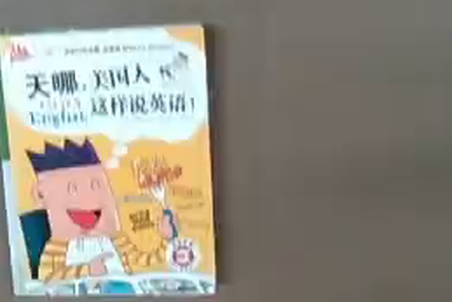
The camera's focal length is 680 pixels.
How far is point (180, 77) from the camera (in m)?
0.559
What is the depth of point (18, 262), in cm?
60.5
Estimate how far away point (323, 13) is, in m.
0.572
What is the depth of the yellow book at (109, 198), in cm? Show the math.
Real size ≈ 23.1 cm
Edges: (101, 29), (114, 294)
Size in the image = √((114 − 101)² + (294 − 29)²) = 265 px
Depth = focal length × real size ÷ size in the image = 680 × 23.1 ÷ 265 = 59.3 cm
